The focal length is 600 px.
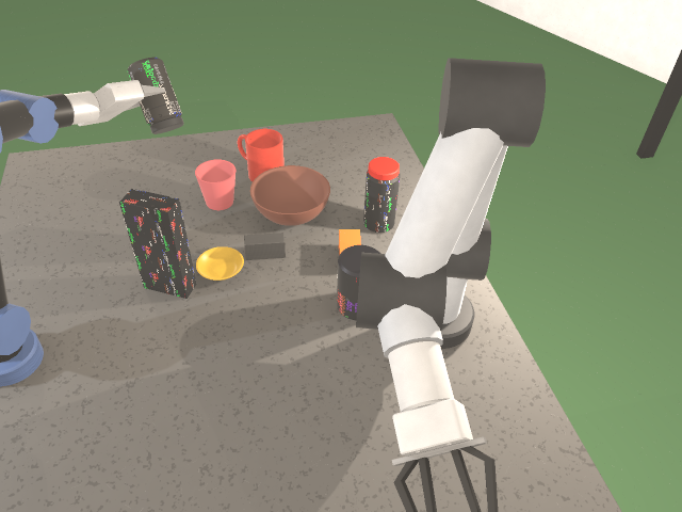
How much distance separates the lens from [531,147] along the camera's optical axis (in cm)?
274.7

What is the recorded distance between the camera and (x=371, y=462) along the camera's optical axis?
82.4 centimetres

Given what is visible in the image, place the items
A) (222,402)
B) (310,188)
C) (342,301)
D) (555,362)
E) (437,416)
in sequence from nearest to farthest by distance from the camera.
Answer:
(437,416) < (222,402) < (342,301) < (310,188) < (555,362)

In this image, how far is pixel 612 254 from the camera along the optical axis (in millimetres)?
2245

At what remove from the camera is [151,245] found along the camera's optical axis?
3.149 ft

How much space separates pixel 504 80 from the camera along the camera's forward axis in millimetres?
631

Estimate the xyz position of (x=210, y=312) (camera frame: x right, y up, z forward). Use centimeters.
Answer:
(-21.8, -9.3, 100.9)

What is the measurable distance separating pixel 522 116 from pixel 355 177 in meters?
0.68

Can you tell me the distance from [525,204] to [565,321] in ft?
2.02

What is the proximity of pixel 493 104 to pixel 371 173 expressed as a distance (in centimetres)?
46.1

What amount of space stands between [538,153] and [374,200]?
6.060ft

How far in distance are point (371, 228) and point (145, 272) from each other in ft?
1.38

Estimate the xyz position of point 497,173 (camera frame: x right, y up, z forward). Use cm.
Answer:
(18.9, 10.0, 73.1)

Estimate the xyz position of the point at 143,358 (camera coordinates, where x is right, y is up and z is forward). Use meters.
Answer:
(-0.307, -0.160, 0.937)

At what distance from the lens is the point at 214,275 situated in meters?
1.06

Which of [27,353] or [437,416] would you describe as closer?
[437,416]

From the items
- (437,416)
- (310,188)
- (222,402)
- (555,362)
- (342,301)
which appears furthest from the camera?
(555,362)

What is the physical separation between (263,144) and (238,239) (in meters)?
0.25

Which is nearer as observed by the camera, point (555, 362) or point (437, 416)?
point (437, 416)

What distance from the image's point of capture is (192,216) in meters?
1.19

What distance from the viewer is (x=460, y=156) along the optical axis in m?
0.65

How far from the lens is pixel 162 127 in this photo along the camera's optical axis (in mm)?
1121

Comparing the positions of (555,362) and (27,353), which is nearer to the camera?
(27,353)
